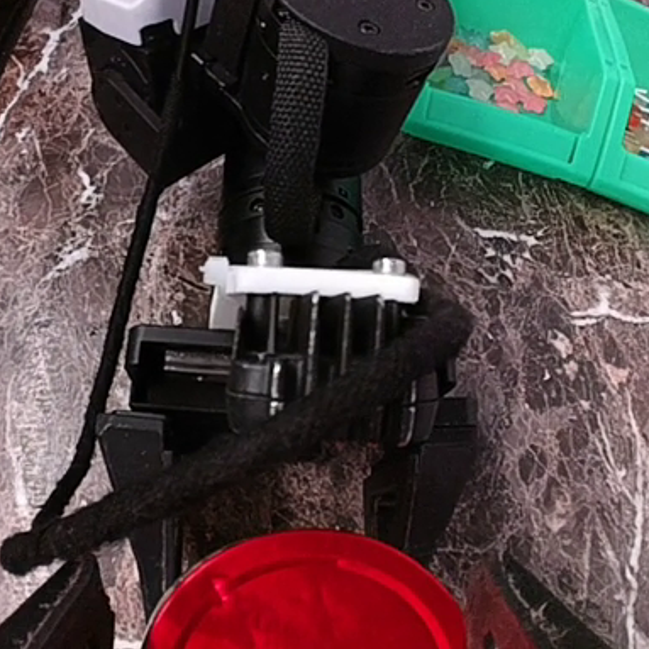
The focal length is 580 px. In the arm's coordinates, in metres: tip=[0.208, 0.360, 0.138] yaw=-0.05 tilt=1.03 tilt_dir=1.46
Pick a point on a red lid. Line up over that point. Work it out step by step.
Red lid: at (316, 612)
Where the gripper would land: (289, 585)
Error right in the picture ~ 0.004 m
Error up in the picture ~ -0.005 m
Picture right, in the arm's axes = (cos(yaw), sin(yaw)) = (cos(-0.05), sin(-0.05)) = (0.999, -0.050)
Picture up, in the arm's axes = (-sin(yaw), cos(yaw)) = (0.050, 0.999)
Move = error right * picture right + error up * picture up = 0.004 * (0.999, -0.050) + (-0.005) * (0.050, 0.999) = (0.004, -0.005) m
New position = tip + move = (0.208, 0.360) + (0.004, -0.005) = (0.212, 0.355) m
Distance to move = sqrt(0.004**2 + (-0.005)**2) = 0.006 m
Lined up already (within 0.02 m)? 0.006 < 0.02, so yes
